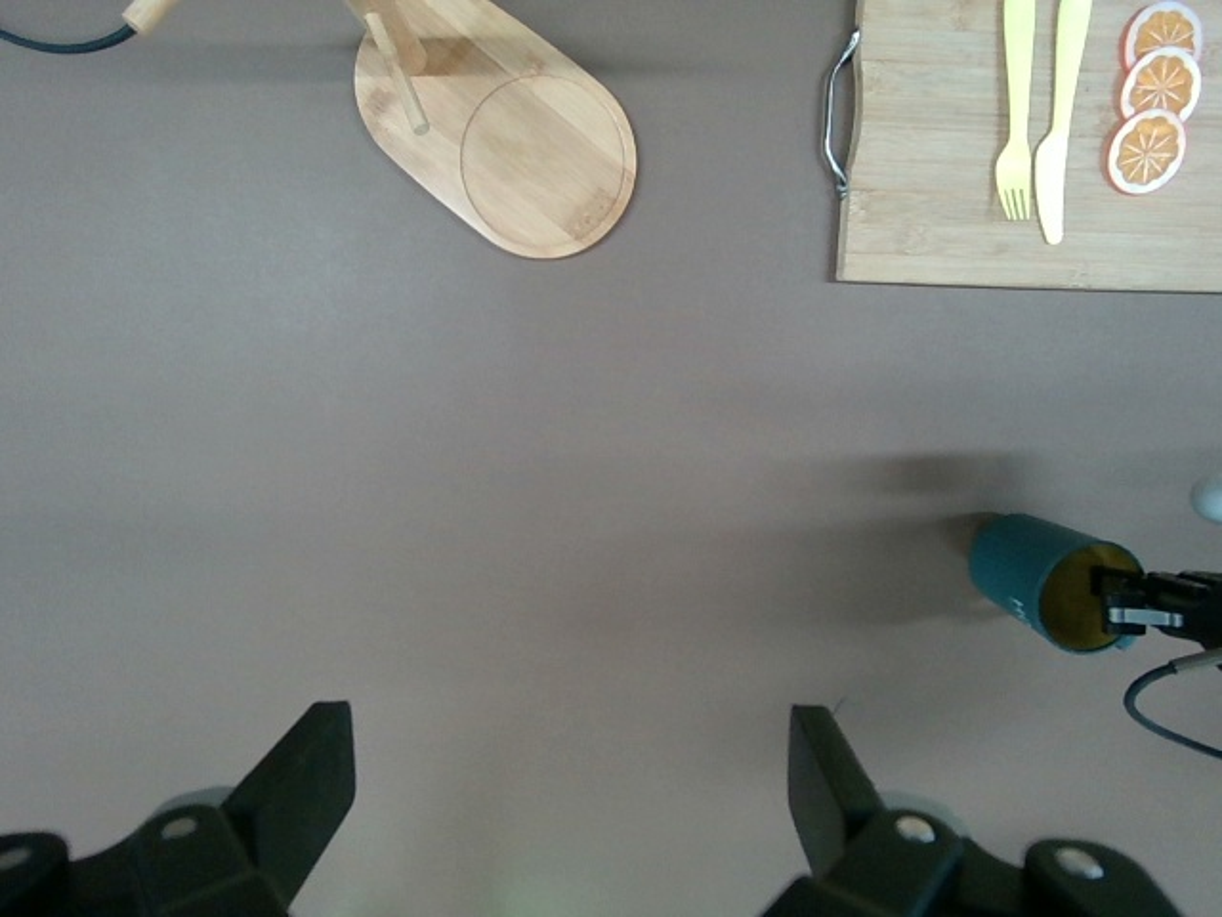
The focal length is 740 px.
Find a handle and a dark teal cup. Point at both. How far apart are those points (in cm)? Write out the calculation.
Handle: at (854, 39), depth ≈ 53.1 cm
Dark teal cup: at (1033, 564), depth ≈ 52.7 cm
Offset across the image ≈ 40.0 cm
Depth offset = 53.1 - 52.7 = 0.4 cm
Straight-line distance = √(offset across the image² + depth offset²) = √(40.0² + 0.4²) = 40.0 cm
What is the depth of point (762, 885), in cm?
67.8
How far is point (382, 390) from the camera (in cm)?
58.0
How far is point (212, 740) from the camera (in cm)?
63.1
